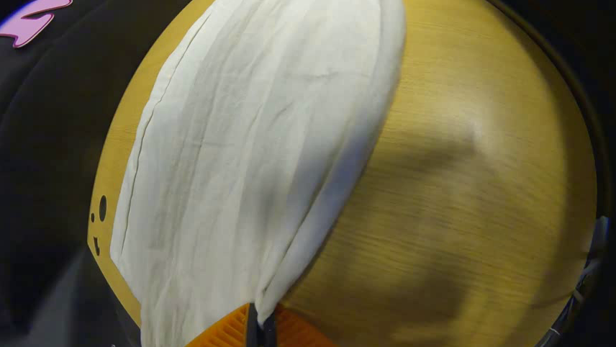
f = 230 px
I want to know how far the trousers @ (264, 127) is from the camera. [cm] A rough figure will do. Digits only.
16
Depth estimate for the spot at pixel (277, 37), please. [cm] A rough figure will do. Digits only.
18
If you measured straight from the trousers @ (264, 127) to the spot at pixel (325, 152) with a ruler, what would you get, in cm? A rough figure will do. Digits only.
5
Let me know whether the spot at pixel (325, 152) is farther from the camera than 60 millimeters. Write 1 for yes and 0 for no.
1
